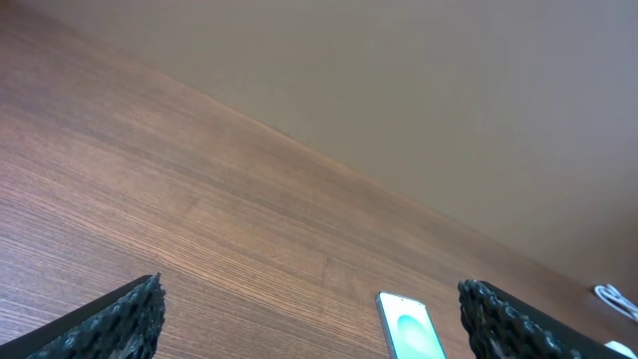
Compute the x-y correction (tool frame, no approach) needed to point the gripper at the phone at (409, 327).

3.9 in right, 9.0 in down

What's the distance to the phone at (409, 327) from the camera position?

13.9 in

